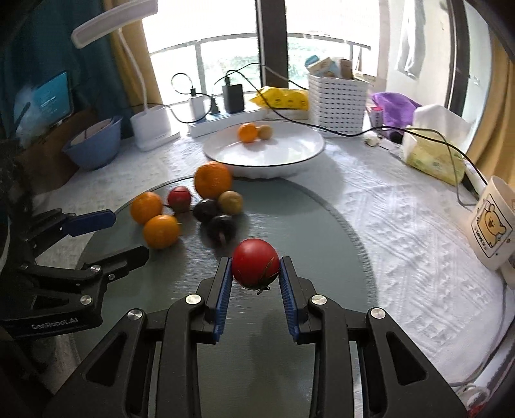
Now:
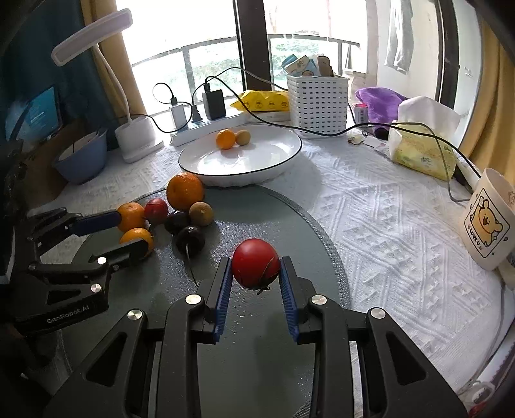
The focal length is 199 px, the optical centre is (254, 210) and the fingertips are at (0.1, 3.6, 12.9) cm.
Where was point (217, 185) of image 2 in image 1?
[245, 175]
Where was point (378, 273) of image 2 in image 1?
[397, 265]
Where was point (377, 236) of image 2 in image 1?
[395, 232]
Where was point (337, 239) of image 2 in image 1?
[360, 232]
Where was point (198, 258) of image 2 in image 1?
[229, 246]
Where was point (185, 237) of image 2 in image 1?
[216, 224]
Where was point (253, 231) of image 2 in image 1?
[281, 222]
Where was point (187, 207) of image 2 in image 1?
[216, 195]
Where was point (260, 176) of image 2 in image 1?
[287, 170]
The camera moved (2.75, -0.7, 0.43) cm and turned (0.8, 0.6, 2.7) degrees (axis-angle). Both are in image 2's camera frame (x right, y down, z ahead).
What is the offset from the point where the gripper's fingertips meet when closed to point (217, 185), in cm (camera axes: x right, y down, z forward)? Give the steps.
In image 1: (245, 175)
Lens distortion: small
With the camera's turn undone = (245, 175) rotated by (-0.8, -0.6, -2.7) degrees = (241, 178)
Disparity in x = 241 − 217 = 24 px
Pixels from centre = 241 − 254 = -13 px
Depth = (focal length × move right − pixels from centre × move ahead) ÷ disparity = (199 × 2.75 − (-13) × 0.43) ÷ 24 = (547.25 − (-5.59)) ÷ 24 = 552.84 ÷ 24 = 23.0 cm
Right of the camera = (x − centre x) × depth ÷ focal length = (217 − 254) × 23.0 ÷ 199 = -4.3 cm
Down from the camera = (y − centre y) × depth ÷ focal length = (185 − 210) × 23.0 ÷ 199 = -2.9 cm
From the fingertips = (right, down, depth) − fingertips = (-4.3, -2.9, 23.0) − (0.1, 3.6, 12.9) = (-4.4, -6.5, 10.1) cm
Would the fingertips close on that exact spot? no
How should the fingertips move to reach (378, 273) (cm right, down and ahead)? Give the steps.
In image 1: (397, 265)
Lens distortion: too large to triangulate
Estimated depth ≈ 13.9 cm
Right of the camera ≈ 10.5 cm
Down from the camera ≈ 5.4 cm
From the fingertips = (right, down, depth) − fingertips = (10.5, 5.4, 13.9) − (0.1, 3.6, 12.9) = (10.4, 1.8, 1.0) cm
Would the fingertips close on that exact spot? no
